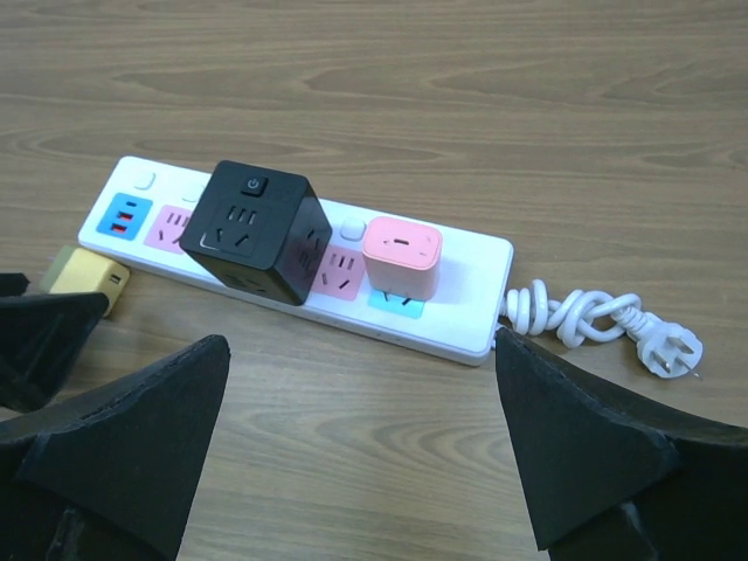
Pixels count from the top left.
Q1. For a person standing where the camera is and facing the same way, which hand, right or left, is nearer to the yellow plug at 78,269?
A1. Left.

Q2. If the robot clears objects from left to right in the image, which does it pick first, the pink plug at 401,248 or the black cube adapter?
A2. The black cube adapter.

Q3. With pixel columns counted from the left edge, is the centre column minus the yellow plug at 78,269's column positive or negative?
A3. Positive.

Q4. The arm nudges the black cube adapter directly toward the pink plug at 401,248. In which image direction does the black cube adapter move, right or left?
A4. Right.

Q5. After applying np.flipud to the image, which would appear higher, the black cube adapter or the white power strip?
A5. The white power strip.

